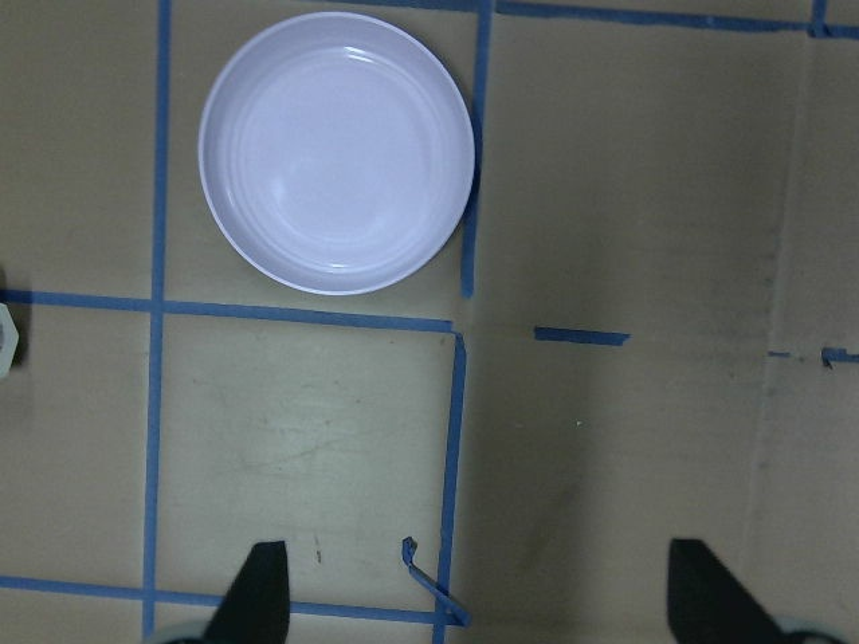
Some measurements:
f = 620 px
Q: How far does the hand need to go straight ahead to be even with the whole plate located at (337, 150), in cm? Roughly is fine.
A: 32 centimeters
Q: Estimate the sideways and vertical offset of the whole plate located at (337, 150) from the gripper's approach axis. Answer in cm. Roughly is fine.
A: left 8 centimeters, up 15 centimeters
